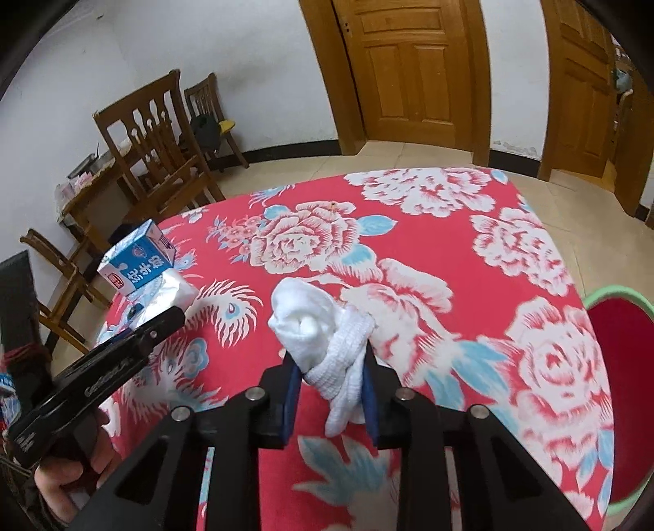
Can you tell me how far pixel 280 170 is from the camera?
1674 mm

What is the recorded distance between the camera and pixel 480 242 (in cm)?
19.2

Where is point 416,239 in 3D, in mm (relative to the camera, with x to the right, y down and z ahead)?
(79, -40, 213)

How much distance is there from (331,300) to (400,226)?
14.5 cm

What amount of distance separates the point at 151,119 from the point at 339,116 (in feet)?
3.779

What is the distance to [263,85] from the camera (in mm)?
1294

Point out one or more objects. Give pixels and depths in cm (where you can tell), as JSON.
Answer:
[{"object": "green-rimmed red bin", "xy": [613, 368]}, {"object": "crumpled white tissue wad", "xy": [323, 339], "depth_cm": 10.5}]

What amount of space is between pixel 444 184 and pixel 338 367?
252 mm

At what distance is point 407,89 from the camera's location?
3.974 feet

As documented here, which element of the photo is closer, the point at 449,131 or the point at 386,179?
the point at 386,179

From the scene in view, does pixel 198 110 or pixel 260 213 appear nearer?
pixel 260 213

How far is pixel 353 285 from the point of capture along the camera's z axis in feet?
0.648

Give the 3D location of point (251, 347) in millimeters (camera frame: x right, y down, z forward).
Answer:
(-59, 49, 184)

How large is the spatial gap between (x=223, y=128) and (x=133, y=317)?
5.971 feet

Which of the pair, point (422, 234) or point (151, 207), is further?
point (151, 207)

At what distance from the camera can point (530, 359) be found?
4.79 inches

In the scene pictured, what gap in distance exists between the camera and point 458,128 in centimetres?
124.8

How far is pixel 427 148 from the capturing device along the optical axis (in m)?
1.430
